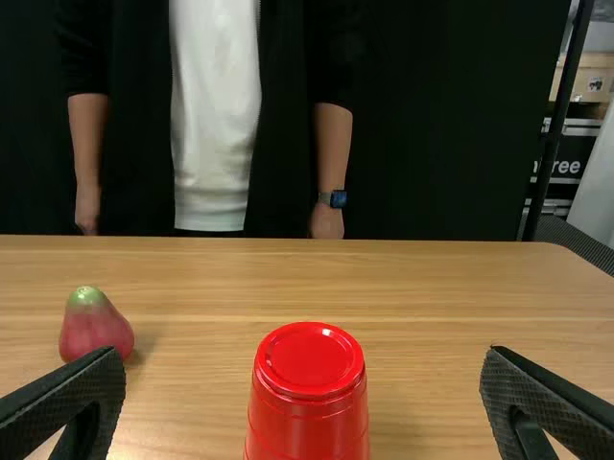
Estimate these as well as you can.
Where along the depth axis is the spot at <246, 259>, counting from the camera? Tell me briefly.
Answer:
Approximately 56.9 centimeters.
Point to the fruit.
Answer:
<94, 327>
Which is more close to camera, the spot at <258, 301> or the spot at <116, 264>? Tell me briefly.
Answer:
The spot at <258, 301>, I think.
